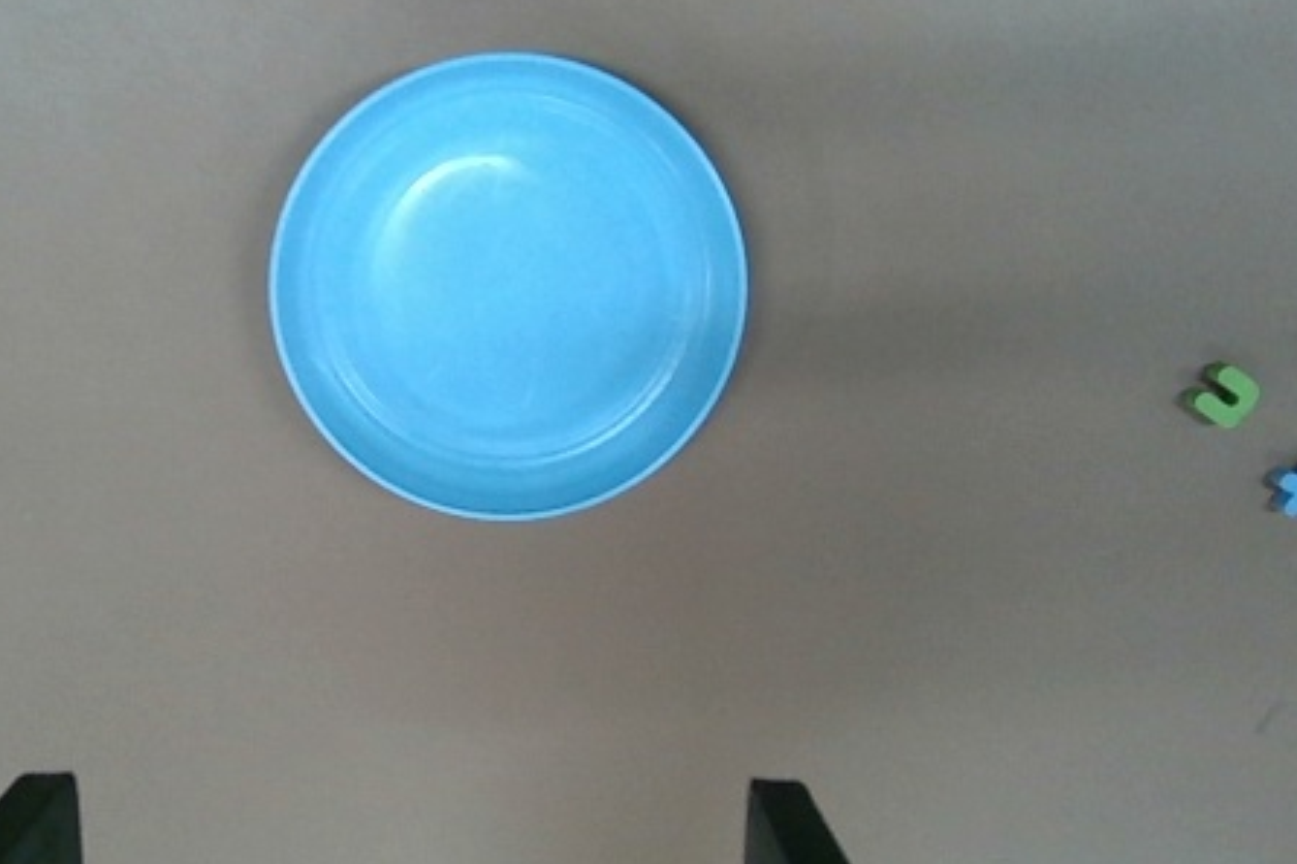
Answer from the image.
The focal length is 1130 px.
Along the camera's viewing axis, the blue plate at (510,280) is 19.4 inches out.
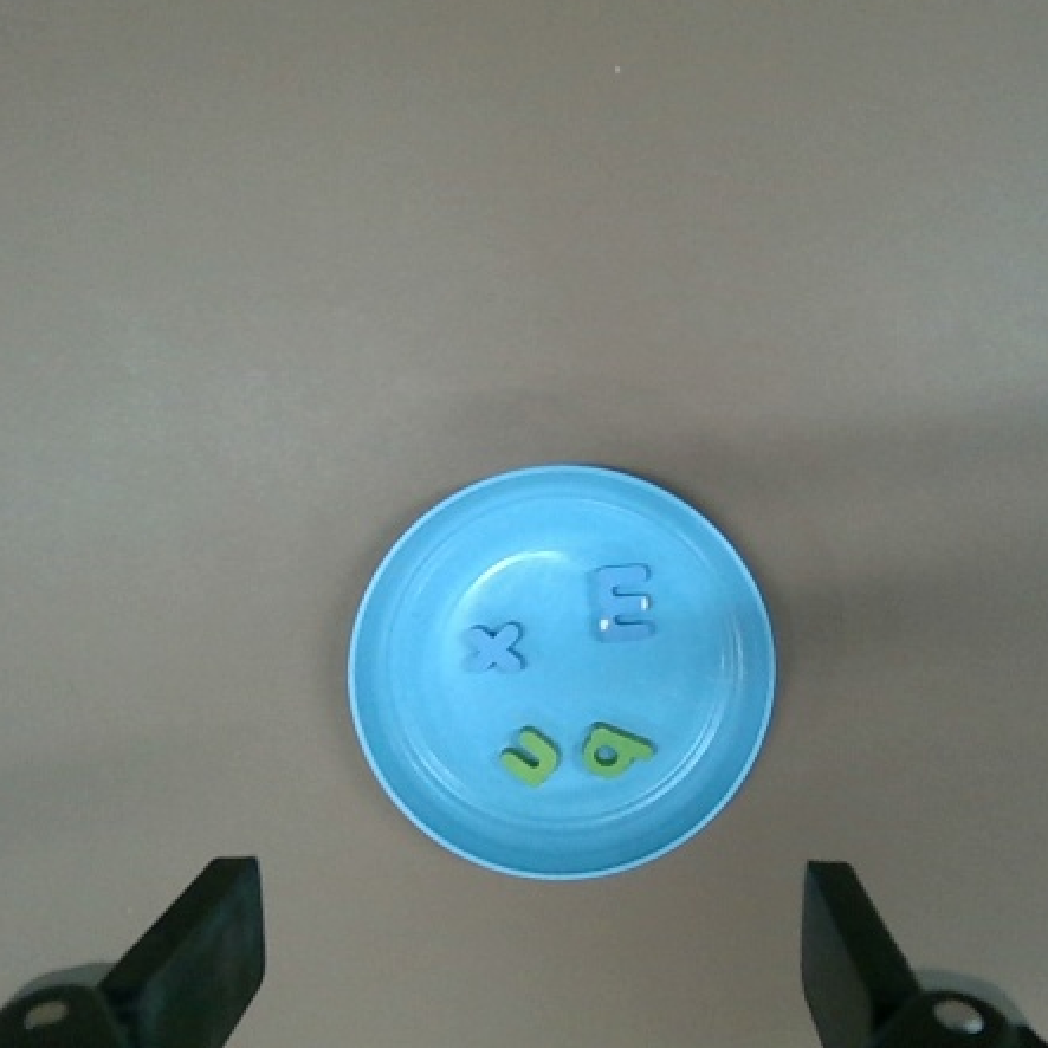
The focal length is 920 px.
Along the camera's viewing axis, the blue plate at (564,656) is 17.8 inches out.
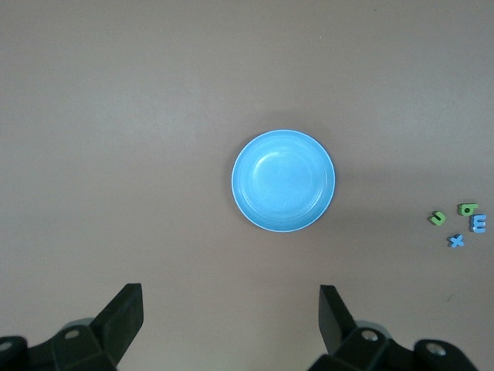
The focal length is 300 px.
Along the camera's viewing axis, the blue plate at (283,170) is 23.4 inches out.
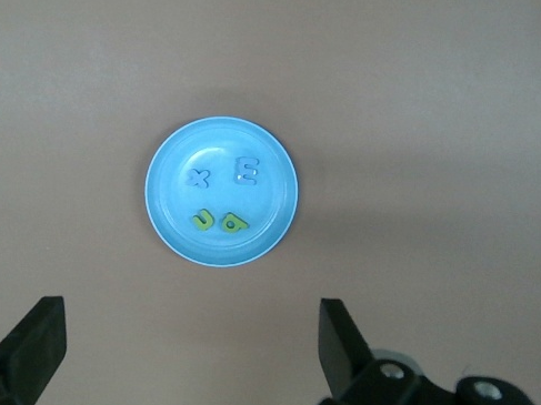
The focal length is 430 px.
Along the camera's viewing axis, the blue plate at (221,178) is 22.9 inches out.
